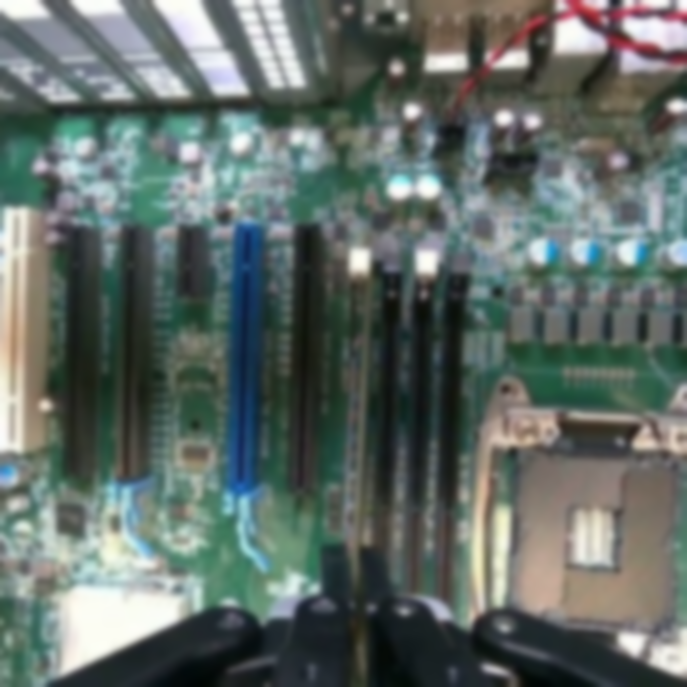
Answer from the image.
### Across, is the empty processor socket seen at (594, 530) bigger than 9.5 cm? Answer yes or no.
no

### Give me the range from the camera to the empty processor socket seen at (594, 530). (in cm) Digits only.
18

